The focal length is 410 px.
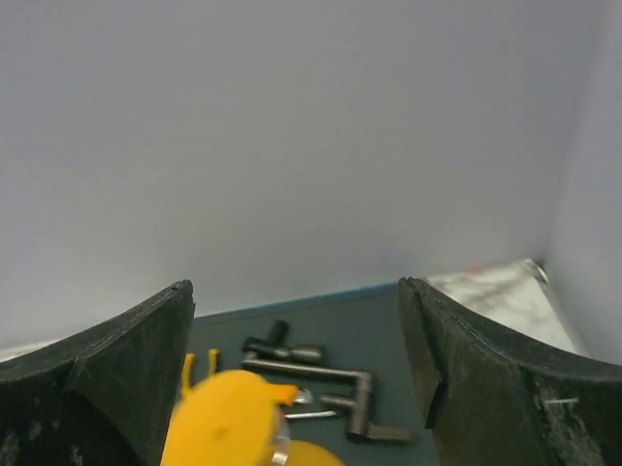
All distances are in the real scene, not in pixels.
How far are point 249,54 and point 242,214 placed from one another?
227 mm

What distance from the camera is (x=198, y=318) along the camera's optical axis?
0.687 m

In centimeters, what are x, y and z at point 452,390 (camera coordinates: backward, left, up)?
(-9.8, -3.4, -3.8)

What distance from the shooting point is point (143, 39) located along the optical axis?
0.426m

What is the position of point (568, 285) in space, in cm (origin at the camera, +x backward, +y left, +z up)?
(-61.0, -39.5, -8.0)

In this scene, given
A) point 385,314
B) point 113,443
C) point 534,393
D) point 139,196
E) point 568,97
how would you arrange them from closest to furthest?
point 534,393 < point 113,443 < point 568,97 < point 139,196 < point 385,314

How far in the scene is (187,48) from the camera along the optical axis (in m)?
0.433

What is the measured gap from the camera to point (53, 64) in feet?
1.446

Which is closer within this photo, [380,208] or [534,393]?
[534,393]

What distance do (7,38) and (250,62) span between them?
0.827 ft

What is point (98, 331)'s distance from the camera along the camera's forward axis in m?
0.097

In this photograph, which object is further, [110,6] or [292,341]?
[292,341]

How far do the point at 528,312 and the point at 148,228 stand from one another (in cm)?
58.5

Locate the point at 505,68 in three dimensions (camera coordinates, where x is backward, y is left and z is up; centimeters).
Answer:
(-45.4, -22.1, 18.6)

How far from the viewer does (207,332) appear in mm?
660

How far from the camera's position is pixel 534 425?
0.199 feet

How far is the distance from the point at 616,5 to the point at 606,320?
37.4 cm

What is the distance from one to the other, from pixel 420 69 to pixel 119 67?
335mm

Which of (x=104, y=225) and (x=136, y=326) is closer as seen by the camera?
(x=136, y=326)

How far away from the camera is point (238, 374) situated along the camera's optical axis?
25.3cm

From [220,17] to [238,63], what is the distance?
49 millimetres

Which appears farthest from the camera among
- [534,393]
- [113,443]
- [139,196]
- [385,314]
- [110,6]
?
[385,314]

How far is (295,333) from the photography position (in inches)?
24.38
